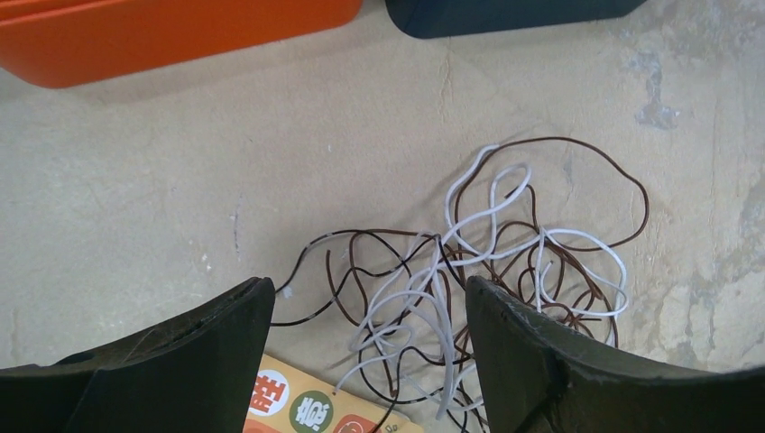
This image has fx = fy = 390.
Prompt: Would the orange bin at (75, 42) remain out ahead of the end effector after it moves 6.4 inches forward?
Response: No.

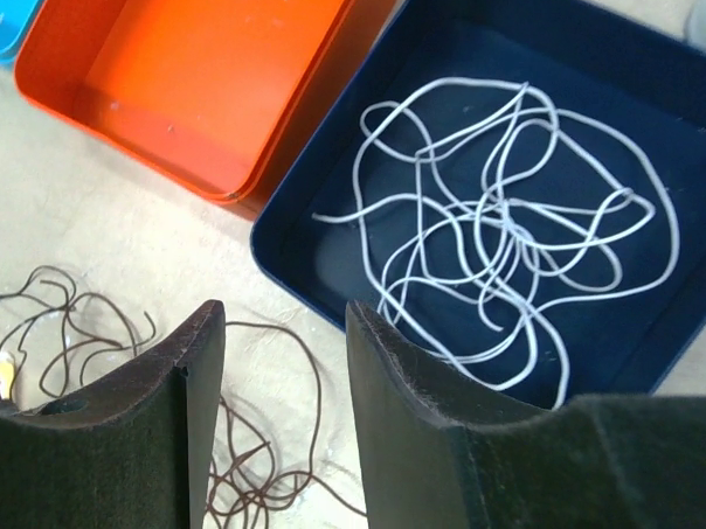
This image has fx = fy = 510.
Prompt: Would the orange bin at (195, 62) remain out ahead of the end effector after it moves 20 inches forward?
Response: No.

